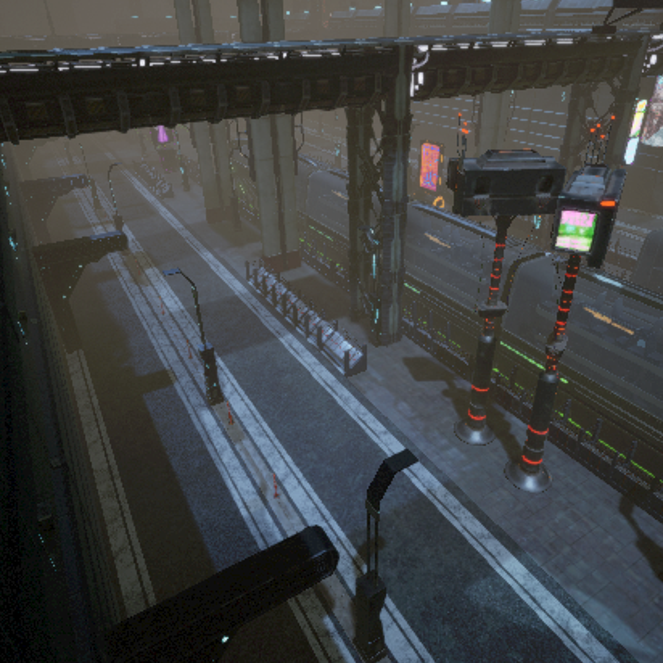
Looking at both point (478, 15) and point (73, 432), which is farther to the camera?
point (478, 15)

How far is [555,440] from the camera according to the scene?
57.0ft

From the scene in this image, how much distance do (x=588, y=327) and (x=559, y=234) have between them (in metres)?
8.21

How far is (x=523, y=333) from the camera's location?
68.5ft

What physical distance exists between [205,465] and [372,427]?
587cm

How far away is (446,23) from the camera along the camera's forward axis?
4936 cm

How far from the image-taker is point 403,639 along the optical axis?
12319mm

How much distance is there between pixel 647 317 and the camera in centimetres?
2167

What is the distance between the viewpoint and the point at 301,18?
7238 cm

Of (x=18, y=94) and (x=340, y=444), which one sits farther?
(x=340, y=444)

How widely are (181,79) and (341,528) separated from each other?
13232 mm

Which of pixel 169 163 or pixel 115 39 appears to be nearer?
pixel 169 163

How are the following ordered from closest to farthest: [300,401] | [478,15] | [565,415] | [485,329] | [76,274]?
[485,329] < [565,415] < [300,401] < [76,274] < [478,15]

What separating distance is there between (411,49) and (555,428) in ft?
45.4

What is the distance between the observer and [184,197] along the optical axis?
44.0 meters

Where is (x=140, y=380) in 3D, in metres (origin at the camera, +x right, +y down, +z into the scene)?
(-7.82, 1.97, 21.51)

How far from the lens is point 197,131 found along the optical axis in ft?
112

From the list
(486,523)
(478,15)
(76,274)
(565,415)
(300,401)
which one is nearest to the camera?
(486,523)

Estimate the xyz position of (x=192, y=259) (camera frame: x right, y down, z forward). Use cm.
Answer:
(-863, -452, 3219)

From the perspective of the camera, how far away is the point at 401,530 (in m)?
14.9

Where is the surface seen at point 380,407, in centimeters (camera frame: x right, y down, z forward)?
(187, 284, 1946)

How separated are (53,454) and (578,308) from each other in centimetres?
1600

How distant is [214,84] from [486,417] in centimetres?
1423
